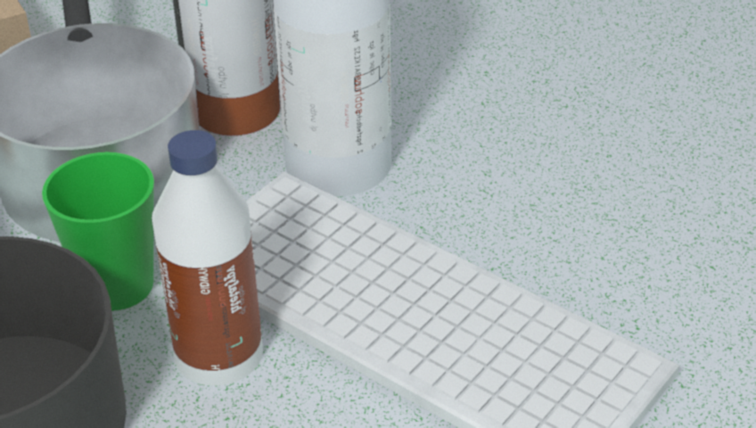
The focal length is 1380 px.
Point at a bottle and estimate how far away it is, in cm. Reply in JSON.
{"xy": [207, 266], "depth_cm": 88.4}
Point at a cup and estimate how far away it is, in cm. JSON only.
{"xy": [110, 237], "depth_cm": 95.7}
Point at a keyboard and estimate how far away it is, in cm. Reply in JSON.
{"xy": [439, 321], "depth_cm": 97.7}
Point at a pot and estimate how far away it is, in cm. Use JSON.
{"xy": [87, 105], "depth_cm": 118.0}
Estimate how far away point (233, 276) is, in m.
0.899
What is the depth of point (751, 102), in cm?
119.8
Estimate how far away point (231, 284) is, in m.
0.902
